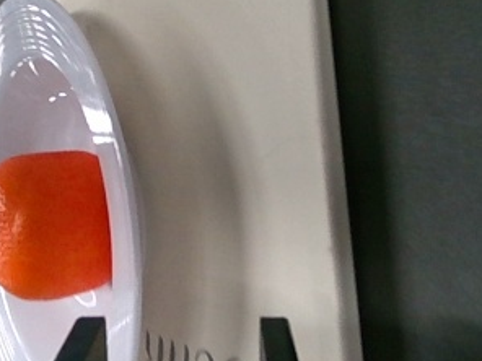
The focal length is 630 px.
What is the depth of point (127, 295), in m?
0.23
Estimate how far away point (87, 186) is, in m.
0.27
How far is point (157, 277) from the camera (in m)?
0.27
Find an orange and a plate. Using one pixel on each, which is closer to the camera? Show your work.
Orange: pixel (43, 217), depth ~ 25.5 cm
Plate: pixel (38, 95), depth ~ 34.3 cm
Depths: 25.5 < 34.3
Answer: orange
